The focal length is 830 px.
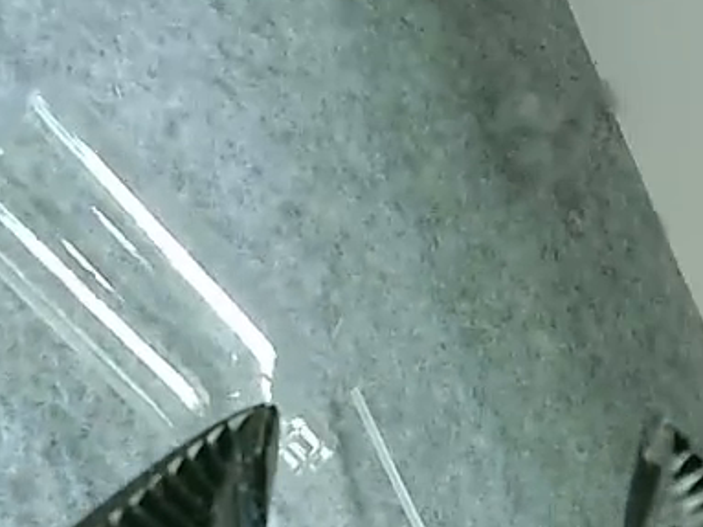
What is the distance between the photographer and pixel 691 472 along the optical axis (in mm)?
107

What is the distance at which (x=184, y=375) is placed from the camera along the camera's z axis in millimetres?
224

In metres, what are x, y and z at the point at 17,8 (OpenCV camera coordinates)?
(-0.092, -0.070, 0.230)

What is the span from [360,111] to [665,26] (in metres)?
0.174

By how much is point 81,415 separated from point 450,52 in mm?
215

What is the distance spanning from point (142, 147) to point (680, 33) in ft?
0.864

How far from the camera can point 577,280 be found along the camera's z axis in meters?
0.345

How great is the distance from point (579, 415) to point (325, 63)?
0.163 meters

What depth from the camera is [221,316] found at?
0.237 meters

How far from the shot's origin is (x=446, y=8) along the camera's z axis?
351 millimetres

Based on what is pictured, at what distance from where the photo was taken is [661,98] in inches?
15.38

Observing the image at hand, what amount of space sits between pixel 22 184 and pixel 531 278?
0.194m

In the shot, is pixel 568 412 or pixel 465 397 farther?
pixel 568 412

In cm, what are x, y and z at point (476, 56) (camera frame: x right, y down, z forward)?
(5.3, -8.8, 35.3)

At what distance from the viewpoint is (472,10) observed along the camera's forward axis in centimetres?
36.2

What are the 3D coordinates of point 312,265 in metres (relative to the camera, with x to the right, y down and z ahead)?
(-0.012, 0.001, 0.263)

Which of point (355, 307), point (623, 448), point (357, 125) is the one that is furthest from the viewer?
point (623, 448)

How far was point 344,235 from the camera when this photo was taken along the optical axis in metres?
0.276

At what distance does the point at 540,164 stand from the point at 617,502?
5.52 inches

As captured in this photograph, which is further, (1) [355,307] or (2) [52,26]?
(1) [355,307]

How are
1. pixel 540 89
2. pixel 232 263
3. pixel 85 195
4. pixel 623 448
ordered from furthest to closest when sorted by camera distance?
pixel 540 89
pixel 623 448
pixel 232 263
pixel 85 195

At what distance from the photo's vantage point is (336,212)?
0.909 feet

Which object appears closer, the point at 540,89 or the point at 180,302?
the point at 180,302
